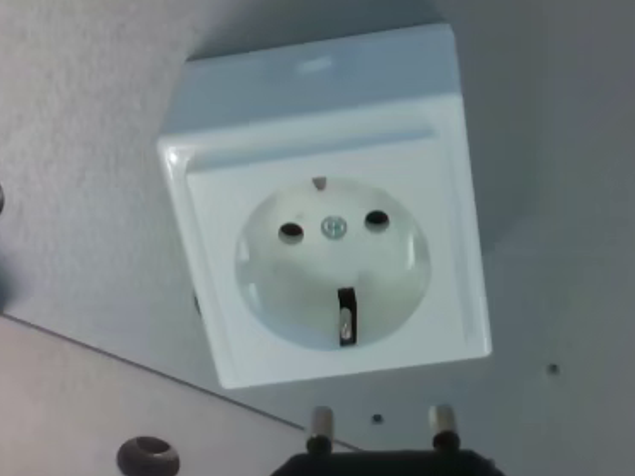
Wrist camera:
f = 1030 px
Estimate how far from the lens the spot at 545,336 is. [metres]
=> 0.275m.
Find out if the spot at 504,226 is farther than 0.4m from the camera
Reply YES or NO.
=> NO.
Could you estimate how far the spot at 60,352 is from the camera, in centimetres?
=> 28.3cm.
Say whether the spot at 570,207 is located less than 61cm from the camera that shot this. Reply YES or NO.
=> YES.
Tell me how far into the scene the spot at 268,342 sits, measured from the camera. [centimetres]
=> 22.2cm.
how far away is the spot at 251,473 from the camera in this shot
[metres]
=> 0.299m.
